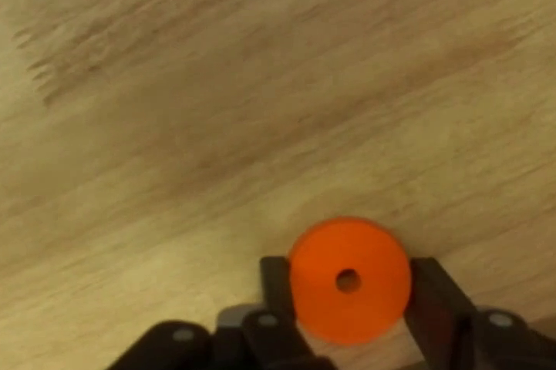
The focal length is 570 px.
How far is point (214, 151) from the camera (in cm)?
16.7
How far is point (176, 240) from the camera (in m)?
0.170
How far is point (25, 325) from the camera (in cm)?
17.4
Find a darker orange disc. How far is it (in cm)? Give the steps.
Pixel: (351, 269)
Edges: (341, 217), (359, 342)
Apparent size = √((359 - 341)² + (342 - 217)²) = 126 px
True size ≈ 3.6 cm
Distance = focal length × true size / apparent size = 570 × 3.6 / 126 = 16.3 cm
